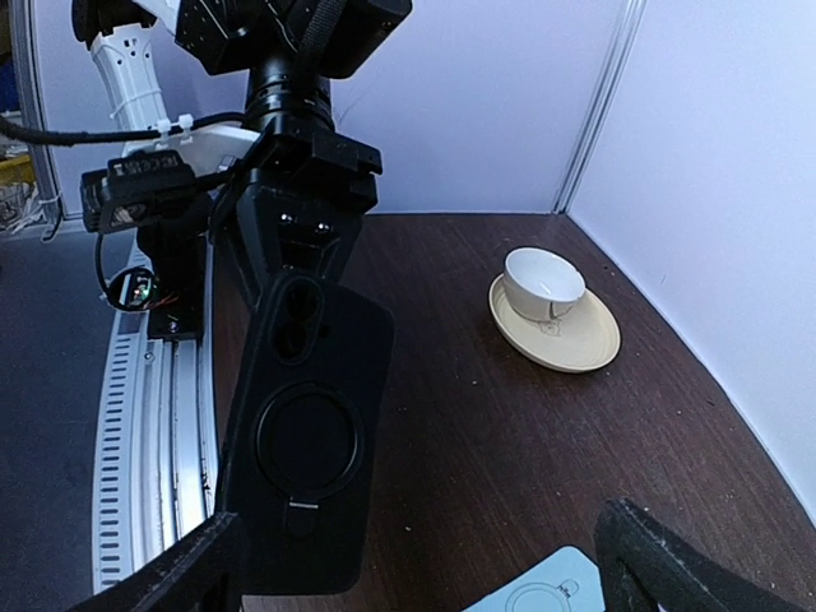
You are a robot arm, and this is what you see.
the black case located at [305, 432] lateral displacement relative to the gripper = Left 50 mm.
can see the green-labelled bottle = No.
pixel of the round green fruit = Not in the image.
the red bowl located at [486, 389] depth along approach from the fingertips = Not in this picture.
